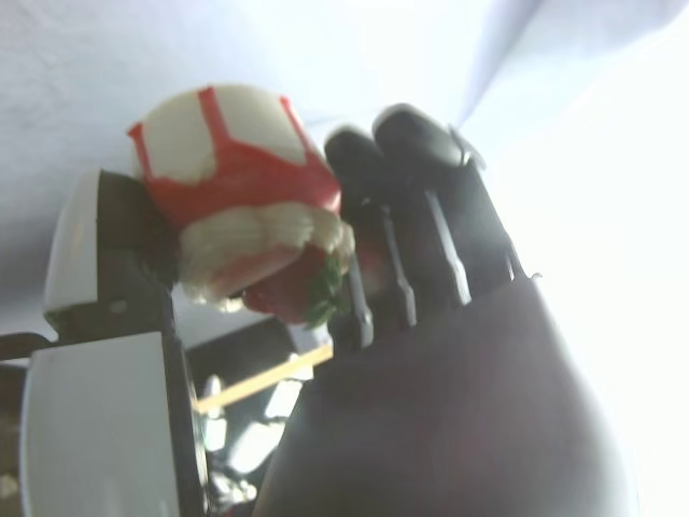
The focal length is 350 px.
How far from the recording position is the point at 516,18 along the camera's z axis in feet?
0.922

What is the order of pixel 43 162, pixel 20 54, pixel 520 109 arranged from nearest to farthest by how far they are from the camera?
pixel 20 54
pixel 43 162
pixel 520 109

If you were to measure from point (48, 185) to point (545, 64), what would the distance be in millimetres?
379

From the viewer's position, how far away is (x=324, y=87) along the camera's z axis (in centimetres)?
26.1

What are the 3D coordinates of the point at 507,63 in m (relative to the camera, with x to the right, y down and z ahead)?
(0.128, -0.194, 0.324)

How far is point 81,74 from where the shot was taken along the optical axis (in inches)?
6.93

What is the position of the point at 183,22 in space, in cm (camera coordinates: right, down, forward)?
(-9.3, -12.7, 17.5)

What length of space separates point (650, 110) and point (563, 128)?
0.071m

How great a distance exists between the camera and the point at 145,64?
18.6cm

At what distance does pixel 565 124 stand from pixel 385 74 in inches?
5.99

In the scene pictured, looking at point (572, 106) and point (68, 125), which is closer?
point (68, 125)

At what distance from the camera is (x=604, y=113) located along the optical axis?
256mm

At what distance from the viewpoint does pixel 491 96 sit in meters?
0.356

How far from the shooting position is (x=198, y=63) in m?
0.199

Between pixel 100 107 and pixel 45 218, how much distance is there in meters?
0.120

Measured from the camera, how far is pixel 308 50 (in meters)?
0.225

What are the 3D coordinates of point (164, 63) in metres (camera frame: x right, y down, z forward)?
(-0.111, -0.115, 0.190)

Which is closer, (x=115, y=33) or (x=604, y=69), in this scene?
(x=115, y=33)

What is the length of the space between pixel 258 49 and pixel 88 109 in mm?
101

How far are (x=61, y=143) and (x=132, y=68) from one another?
7.0cm

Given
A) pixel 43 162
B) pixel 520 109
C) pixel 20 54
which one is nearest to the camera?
pixel 20 54

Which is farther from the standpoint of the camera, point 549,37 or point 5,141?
point 549,37

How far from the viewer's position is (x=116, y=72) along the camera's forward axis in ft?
0.600
